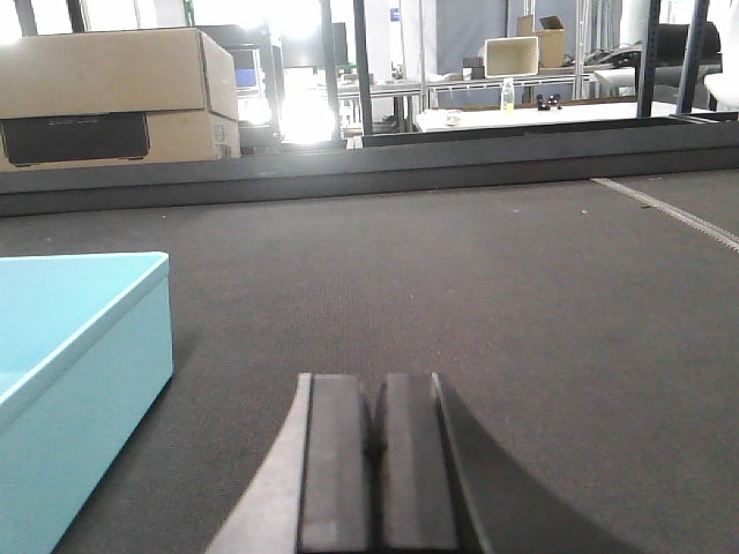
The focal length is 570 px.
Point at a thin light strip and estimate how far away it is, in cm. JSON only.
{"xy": [670, 210], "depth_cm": 79.7}
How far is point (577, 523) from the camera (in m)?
0.073
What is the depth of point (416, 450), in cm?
9.0
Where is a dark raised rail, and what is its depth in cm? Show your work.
Position in the image: (371, 166)
Endpoints: (367, 147), (371, 193)
Span in pixels = √((371 - 367)² + (193 - 147)²) = 46 px
Actual span ≈ 7.8 cm
Depth = focal length × actual span / span in pixels = 570 × 7.8 / 46 = 96.7 cm
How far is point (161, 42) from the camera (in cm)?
93.7
